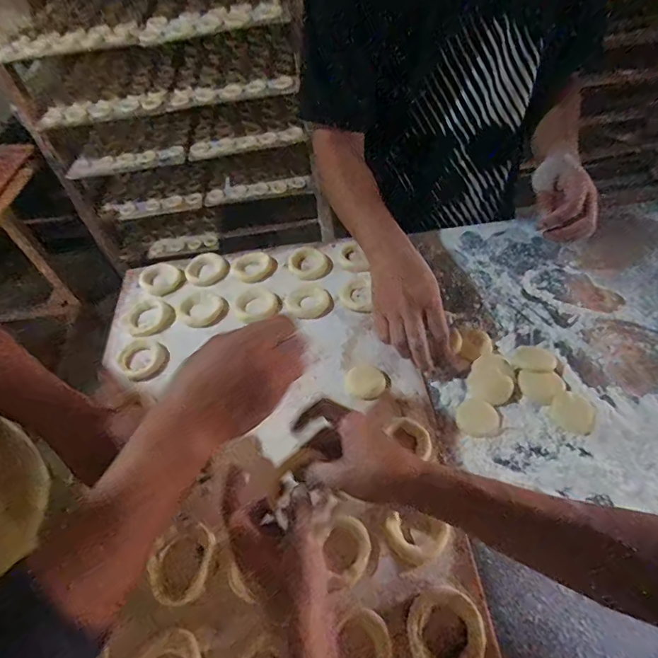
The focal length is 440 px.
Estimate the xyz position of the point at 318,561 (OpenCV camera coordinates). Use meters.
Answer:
(-0.008, 0.170, 0.321)

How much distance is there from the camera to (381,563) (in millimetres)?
408

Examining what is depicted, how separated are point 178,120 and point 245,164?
35.0cm

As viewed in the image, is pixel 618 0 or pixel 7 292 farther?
pixel 7 292

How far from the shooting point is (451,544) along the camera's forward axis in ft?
1.36

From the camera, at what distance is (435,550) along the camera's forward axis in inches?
16.15

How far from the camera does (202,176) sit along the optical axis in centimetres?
172.6

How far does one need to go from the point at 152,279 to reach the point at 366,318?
0.34m

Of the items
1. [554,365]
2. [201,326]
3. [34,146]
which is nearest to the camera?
[554,365]

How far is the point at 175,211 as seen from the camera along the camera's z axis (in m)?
1.74

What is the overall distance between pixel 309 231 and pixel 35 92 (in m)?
1.04

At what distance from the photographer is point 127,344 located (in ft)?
1.97

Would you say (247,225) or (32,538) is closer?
(32,538)

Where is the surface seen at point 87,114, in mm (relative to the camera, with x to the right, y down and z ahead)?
(-835, -742, 1511)

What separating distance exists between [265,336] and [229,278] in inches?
11.76

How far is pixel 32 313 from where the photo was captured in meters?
1.69

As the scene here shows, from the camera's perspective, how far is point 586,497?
1.451 feet

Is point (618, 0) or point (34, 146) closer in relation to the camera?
point (618, 0)

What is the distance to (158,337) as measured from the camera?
605mm

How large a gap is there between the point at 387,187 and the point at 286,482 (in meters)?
0.59

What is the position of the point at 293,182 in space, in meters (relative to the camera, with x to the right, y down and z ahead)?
(-0.135, -0.554, 1.651)

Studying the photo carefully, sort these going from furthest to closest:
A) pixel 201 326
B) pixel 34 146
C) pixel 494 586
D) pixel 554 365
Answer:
pixel 34 146, pixel 201 326, pixel 554 365, pixel 494 586

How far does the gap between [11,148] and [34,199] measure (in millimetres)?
178
